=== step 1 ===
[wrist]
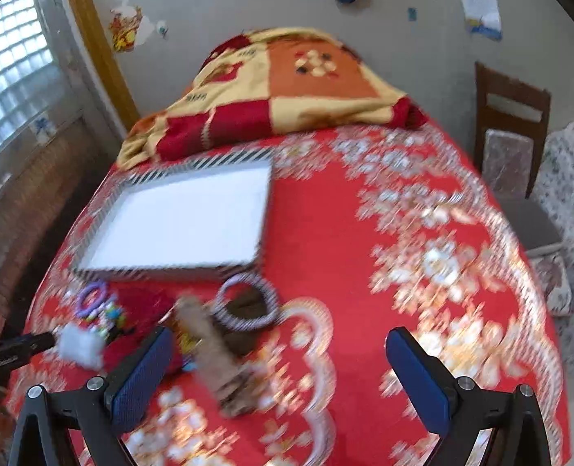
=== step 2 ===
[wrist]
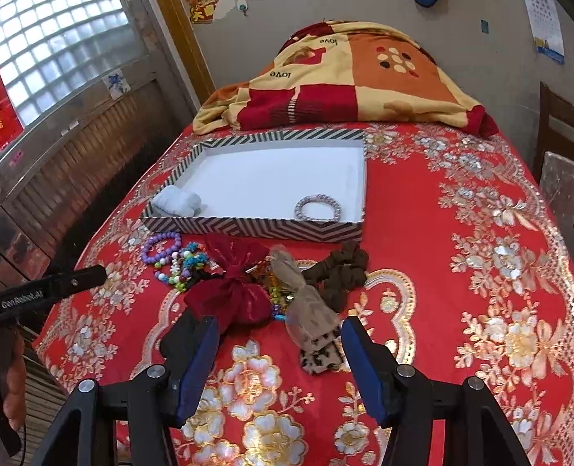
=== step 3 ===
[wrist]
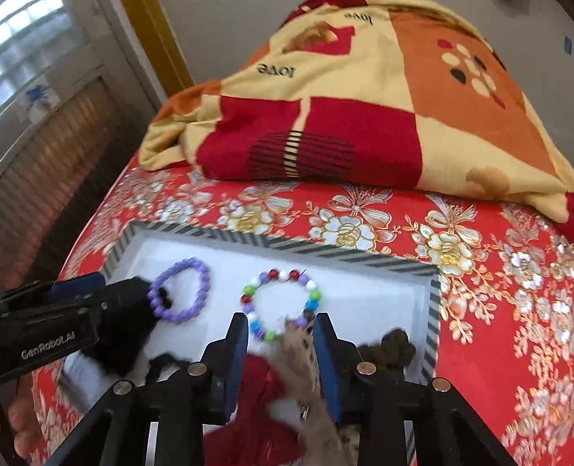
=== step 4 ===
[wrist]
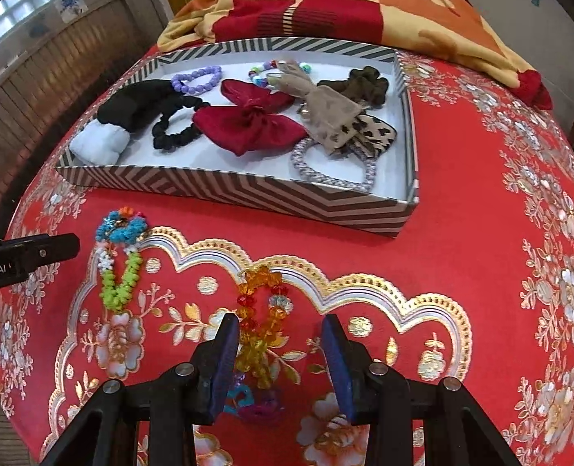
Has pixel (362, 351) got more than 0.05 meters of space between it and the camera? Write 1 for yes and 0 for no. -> 1
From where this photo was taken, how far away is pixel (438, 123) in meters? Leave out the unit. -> 0.194
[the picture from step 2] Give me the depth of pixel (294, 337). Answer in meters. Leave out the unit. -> 0.197
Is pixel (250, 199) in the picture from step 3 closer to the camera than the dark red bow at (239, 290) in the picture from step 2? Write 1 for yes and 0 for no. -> 0
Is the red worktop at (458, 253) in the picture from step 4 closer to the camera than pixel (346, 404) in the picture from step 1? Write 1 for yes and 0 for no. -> 1
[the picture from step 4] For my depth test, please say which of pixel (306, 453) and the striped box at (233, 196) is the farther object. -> striped box at (233, 196)
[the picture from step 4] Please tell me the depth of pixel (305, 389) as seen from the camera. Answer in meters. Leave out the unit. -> 0.109
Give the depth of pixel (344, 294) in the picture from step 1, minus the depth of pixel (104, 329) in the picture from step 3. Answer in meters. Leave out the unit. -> 0.071
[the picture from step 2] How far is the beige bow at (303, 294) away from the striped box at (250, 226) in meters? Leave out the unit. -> 0.117
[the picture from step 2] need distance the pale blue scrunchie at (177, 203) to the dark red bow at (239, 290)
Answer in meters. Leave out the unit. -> 0.198
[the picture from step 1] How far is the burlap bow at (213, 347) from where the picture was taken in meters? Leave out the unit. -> 0.189
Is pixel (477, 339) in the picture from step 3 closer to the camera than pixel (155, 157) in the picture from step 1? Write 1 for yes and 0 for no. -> 1
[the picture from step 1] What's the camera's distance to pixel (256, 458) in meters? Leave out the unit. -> 0.146
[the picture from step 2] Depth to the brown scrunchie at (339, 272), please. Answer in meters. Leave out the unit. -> 0.236
